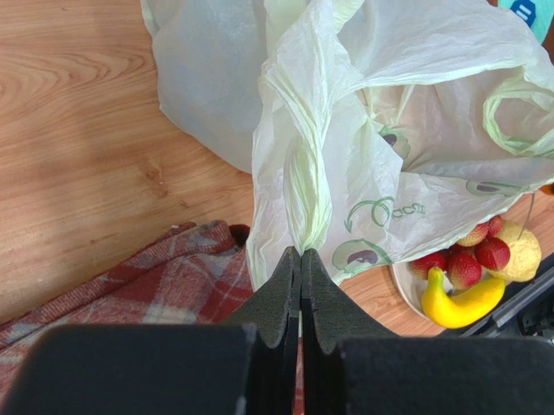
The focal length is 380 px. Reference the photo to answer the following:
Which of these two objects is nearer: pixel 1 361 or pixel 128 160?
pixel 1 361

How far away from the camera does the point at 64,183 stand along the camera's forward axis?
0.296 meters

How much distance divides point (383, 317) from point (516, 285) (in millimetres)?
278

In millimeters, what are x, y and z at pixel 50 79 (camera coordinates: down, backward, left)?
(-96, -293, 170)

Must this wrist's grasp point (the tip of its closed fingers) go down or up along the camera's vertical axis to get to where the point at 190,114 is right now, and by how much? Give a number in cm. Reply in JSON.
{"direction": "up", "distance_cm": 9.4}

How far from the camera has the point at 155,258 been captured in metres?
0.288

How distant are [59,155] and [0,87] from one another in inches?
2.28

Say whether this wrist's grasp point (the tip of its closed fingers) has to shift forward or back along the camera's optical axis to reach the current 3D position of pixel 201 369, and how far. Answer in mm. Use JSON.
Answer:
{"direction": "back", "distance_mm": 116}

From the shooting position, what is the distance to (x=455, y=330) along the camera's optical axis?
49.4cm

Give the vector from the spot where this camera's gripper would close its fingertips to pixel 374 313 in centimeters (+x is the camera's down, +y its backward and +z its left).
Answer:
(10.3, -27.6, -10.3)

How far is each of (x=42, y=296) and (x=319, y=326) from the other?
281 millimetres

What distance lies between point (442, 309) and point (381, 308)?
68mm

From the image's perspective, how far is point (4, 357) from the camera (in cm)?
23.8

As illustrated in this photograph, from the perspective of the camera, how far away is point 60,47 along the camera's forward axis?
296mm

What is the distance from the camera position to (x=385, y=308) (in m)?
0.431

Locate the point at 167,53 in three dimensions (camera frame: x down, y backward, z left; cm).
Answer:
(-11.2, -27.9, 7.9)

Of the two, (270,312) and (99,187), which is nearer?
(270,312)

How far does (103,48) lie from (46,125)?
0.076 metres

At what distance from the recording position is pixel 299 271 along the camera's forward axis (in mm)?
122

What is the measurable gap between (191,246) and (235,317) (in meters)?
0.214

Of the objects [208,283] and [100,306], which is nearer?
[100,306]

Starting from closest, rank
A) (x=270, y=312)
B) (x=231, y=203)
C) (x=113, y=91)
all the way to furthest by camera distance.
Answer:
(x=270, y=312), (x=113, y=91), (x=231, y=203)

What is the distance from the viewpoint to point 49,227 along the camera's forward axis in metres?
0.291

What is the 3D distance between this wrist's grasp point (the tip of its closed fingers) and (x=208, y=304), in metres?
0.178

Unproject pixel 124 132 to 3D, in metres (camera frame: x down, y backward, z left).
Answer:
(-0.061, -0.314, 0.124)

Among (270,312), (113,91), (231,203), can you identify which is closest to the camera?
(270,312)

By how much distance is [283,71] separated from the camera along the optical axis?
150 millimetres
